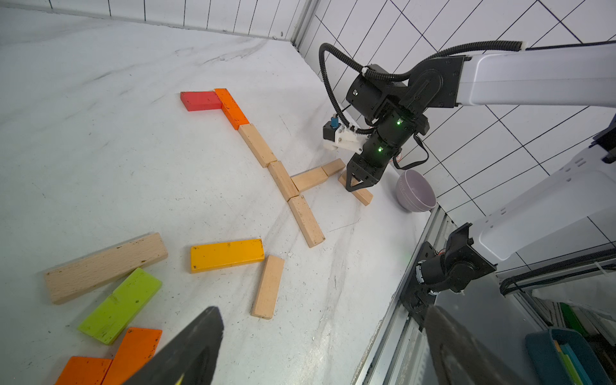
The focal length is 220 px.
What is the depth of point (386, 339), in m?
0.364
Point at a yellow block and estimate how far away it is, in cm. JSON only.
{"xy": [226, 255], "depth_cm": 28.3}
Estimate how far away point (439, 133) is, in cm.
62.9
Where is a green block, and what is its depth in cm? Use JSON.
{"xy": [121, 305], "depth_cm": 21.3}
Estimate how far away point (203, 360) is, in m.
0.083
